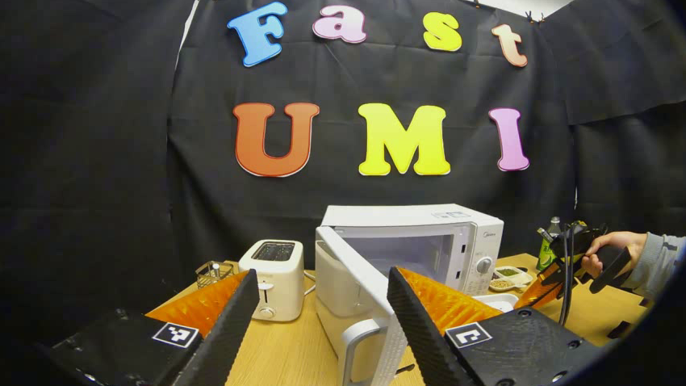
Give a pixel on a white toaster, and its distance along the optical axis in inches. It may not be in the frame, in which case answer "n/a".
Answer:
<274, 279>, 17.4 in
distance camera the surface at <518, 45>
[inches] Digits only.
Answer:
33.3
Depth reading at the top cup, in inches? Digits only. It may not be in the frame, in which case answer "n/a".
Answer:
n/a
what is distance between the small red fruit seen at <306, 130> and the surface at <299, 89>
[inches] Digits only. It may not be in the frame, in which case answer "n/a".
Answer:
n/a
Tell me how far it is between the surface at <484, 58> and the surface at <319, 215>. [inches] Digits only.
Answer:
40.0
